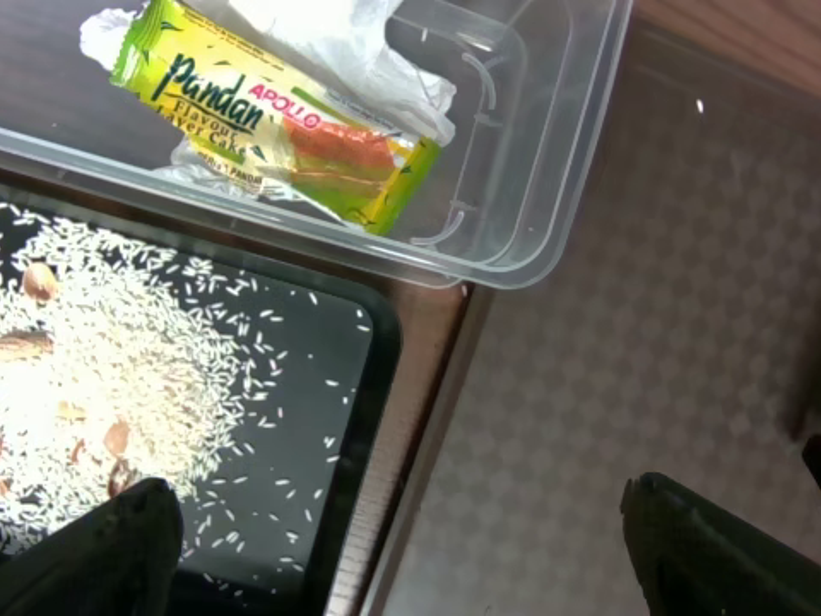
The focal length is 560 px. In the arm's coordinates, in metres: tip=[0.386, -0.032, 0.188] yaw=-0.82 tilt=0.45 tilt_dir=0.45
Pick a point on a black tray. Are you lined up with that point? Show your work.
Black tray: at (346, 353)
Spot straight below the gripper: (342, 364)
Error right in the picture ≈ 0.002 m
Error up in the picture ≈ 0.005 m
Picture right, in the arm's axes = (cos(yaw), sin(yaw)) = (cos(-0.82), sin(-0.82)) = (0.682, -0.731)
Picture up, in the arm's axes = (-sin(yaw), cos(yaw)) = (0.731, 0.682)
Move = error right × picture right + error up × picture up = 0.002 × (0.682, -0.731) + 0.005 × (0.731, 0.682) = (0.005, 0.002) m
Goal = tip + move = (0.386, -0.032) + (0.005, 0.002) = (0.391, -0.030) m
Length of the move = √(0.005² + 0.002²) = 0.005 m
Lined up (within 0.02 m)? 0.005 < 0.02, so yes
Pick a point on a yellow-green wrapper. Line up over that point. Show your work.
Yellow-green wrapper: at (277, 130)
Spot straight below the gripper: (342, 364)
Error right in the picture ≈ -0.031 m
Error up in the picture ≈ 0.109 m
Picture right, in the arm's axes = (cos(yaw), sin(yaw)) = (cos(-0.82), sin(-0.82)) = (0.682, -0.731)
Picture up, in the arm's axes = (-sin(yaw), cos(yaw)) = (0.731, 0.682)
Move = error right × picture right + error up × picture up = -0.031 × (0.682, -0.731) + 0.109 × (0.731, 0.682) = (0.059, 0.097) m
Goal = tip + move = (0.386, -0.032) + (0.059, 0.097) = (0.445, 0.065) m
Length of the move = √(0.059² + 0.097²) = 0.114 m
Lined up before the move (within 0.02 m)? 0.114 ≥ 0.02, so no
